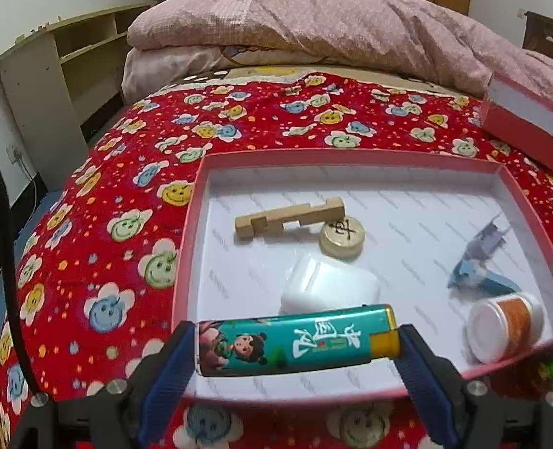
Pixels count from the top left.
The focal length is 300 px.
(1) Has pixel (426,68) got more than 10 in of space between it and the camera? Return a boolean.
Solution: True
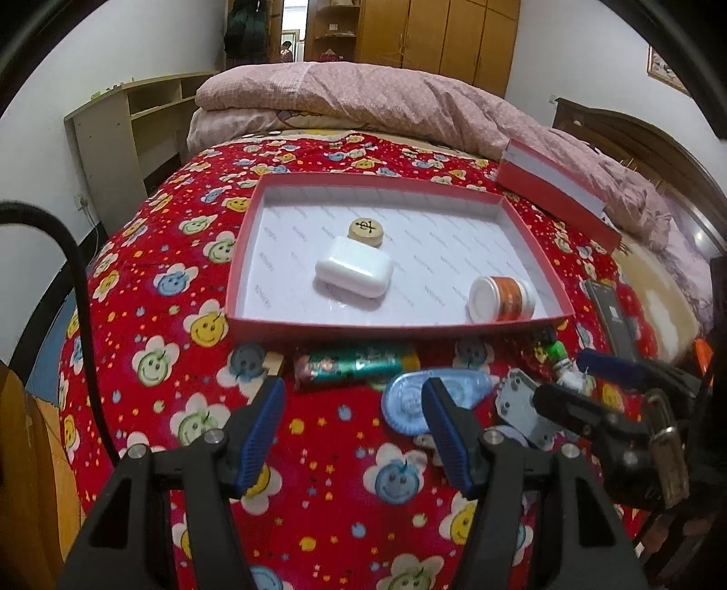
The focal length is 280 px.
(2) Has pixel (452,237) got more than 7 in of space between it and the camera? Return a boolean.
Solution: True
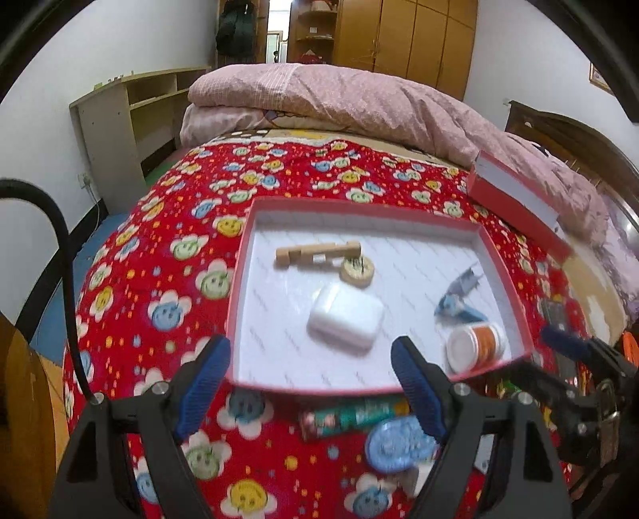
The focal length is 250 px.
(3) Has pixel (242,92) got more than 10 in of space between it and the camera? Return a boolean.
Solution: True
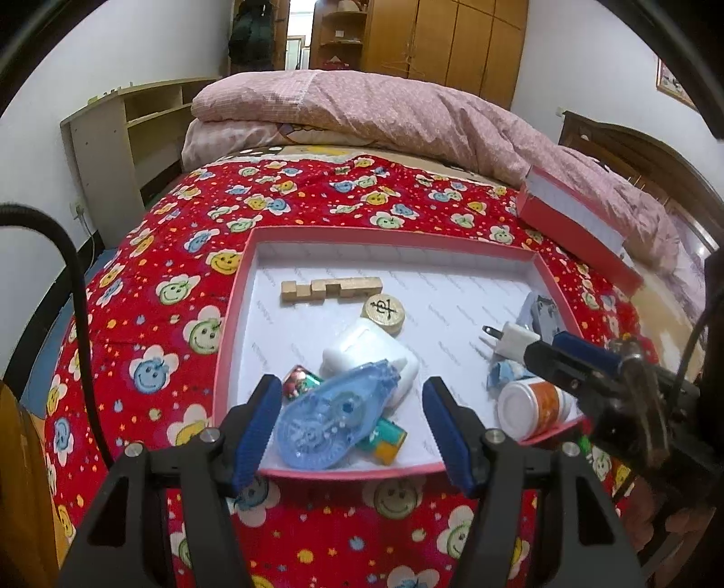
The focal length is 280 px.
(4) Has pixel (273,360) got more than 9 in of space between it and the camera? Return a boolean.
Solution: False
